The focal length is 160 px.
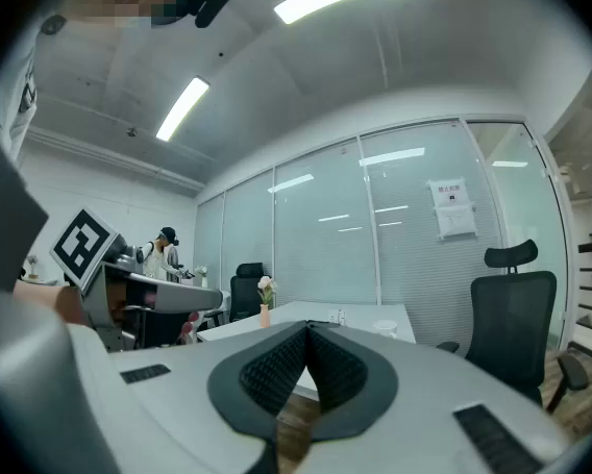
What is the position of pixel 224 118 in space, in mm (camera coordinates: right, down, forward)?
(-1343, -2198, 2403)

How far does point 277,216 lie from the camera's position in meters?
1.864

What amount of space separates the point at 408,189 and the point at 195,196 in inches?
157.99

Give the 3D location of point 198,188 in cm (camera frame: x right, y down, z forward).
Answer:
(-212.9, -107.0, 308.5)

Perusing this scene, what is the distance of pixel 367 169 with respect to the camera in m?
1.355

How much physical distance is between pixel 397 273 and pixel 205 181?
381.5 centimetres

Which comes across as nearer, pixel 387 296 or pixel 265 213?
pixel 387 296

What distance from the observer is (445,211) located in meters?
0.942

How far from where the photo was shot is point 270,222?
75.16 inches

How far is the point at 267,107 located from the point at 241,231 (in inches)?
89.00

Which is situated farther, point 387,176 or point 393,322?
point 387,176

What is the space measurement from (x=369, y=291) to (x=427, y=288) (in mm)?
477

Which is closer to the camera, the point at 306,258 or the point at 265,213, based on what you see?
the point at 306,258

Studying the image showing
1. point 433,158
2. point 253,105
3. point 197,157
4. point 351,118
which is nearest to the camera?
point 433,158

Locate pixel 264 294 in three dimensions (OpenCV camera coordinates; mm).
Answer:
(-198, 352, 926)

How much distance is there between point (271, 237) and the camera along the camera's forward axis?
1.865 meters

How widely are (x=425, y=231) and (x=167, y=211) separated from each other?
4.143 metres

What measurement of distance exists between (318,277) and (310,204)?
0.760 meters

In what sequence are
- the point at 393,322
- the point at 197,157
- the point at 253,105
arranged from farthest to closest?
the point at 197,157, the point at 253,105, the point at 393,322

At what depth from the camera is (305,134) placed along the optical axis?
1820mm

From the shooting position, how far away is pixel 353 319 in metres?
0.896

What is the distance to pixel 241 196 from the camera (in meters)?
2.337

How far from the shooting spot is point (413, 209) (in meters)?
1.098
